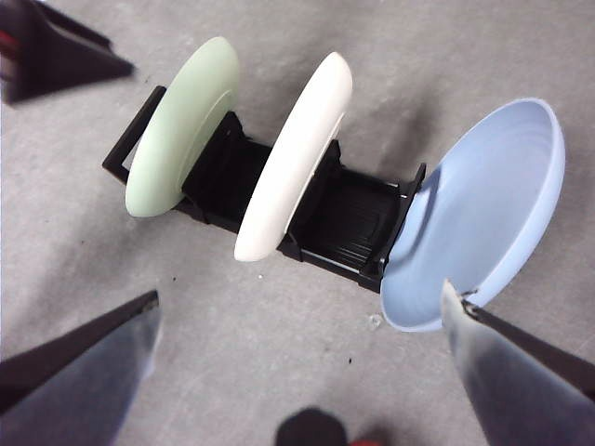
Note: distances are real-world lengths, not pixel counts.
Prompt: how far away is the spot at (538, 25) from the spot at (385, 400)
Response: 46.1 cm

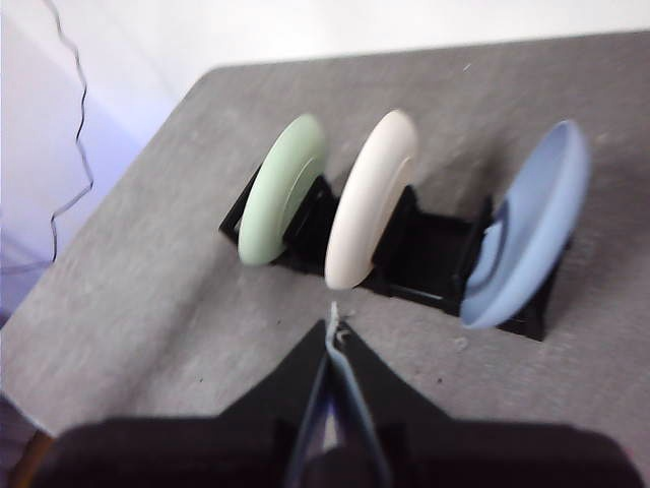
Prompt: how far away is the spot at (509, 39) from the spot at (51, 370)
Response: 86.1 cm

